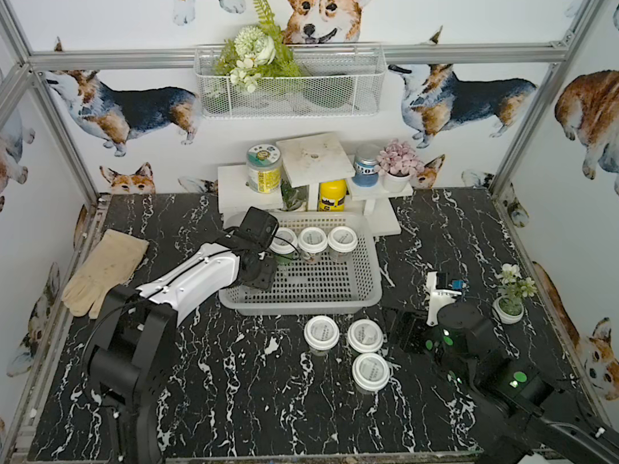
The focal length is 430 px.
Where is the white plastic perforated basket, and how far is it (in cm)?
(328, 284), 103.7 cm
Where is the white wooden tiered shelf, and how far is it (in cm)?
(309, 161), 98.7 cm
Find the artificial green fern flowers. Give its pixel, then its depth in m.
(252, 54), 0.811 m
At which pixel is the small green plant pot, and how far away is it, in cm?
(293, 197), 112.0 cm
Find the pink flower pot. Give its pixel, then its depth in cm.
(398, 164), 94.2 cm
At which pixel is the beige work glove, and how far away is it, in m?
(114, 262), 1.085 m
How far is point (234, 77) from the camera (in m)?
0.829
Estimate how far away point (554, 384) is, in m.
0.552
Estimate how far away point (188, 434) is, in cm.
82.6
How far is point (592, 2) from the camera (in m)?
0.859
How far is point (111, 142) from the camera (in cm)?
113.3
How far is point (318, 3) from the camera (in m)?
0.885
